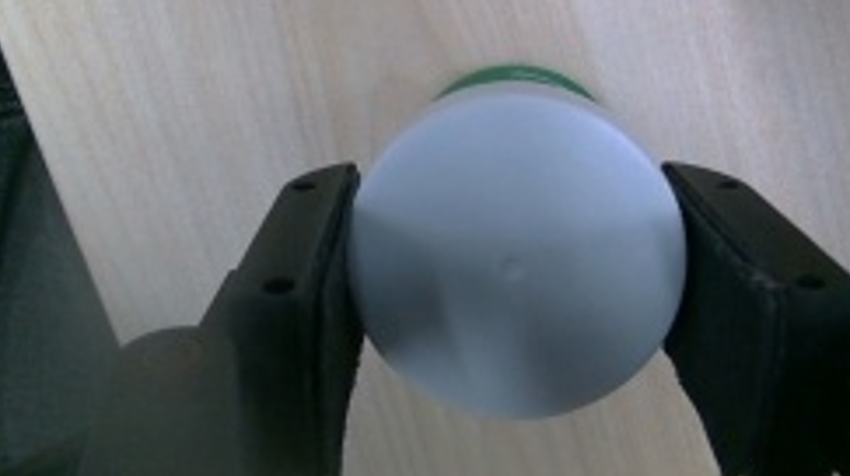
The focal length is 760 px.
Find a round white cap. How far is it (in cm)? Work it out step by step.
Pixel: (515, 239)
Opposite edges: (399, 139), (634, 374)
Size in pixels = √((634 - 399)² + (374 - 139)²) = 332 px
True size ≈ 3.8 cm
Depth = focal length × true size / size in pixels = 760 × 3.8 / 332 = 8.7 cm
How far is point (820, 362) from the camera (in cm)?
7.1
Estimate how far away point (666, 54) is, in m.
0.138
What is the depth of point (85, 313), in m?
0.246
